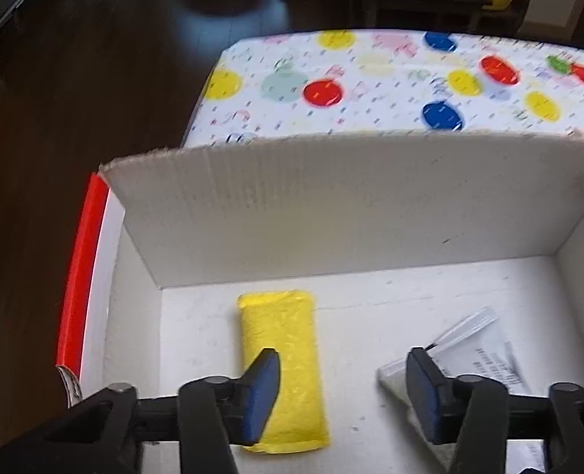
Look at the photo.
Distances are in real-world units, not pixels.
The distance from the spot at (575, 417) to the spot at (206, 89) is 15.3 inches.
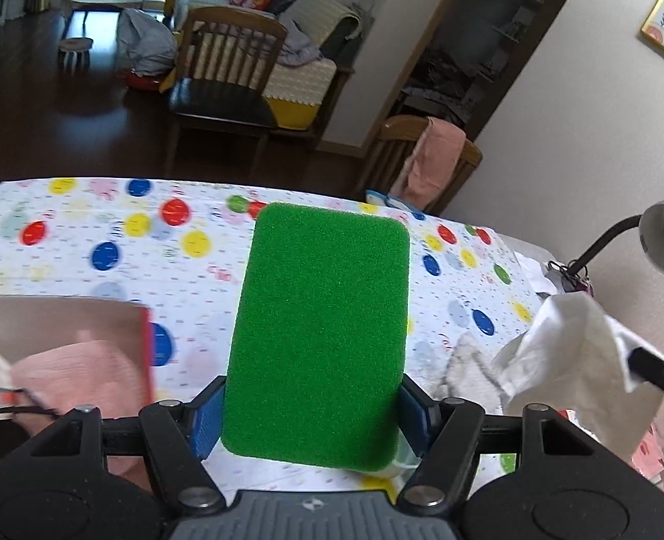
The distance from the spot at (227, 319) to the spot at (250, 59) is 59.2 inches.
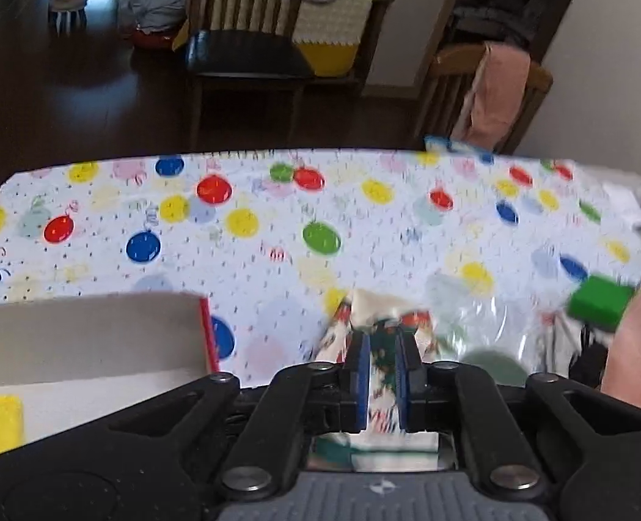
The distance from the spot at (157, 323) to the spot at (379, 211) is 13.1 inches.
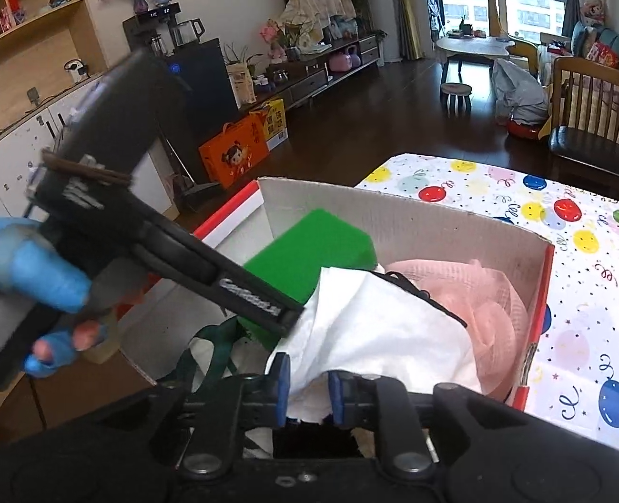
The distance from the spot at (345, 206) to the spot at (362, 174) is 66.3 inches.
